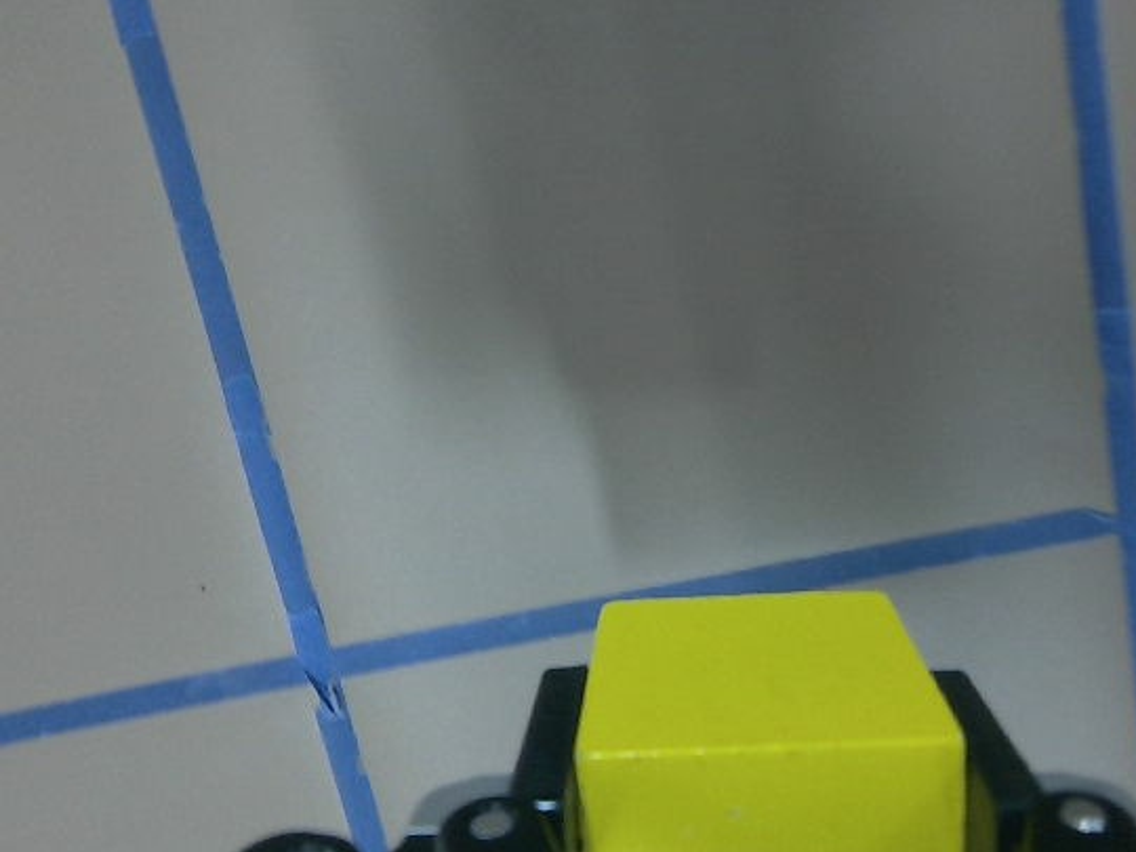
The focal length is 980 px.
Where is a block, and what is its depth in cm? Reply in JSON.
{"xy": [764, 735], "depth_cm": 12.6}
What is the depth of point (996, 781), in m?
0.12
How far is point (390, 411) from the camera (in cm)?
27.3
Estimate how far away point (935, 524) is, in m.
0.28
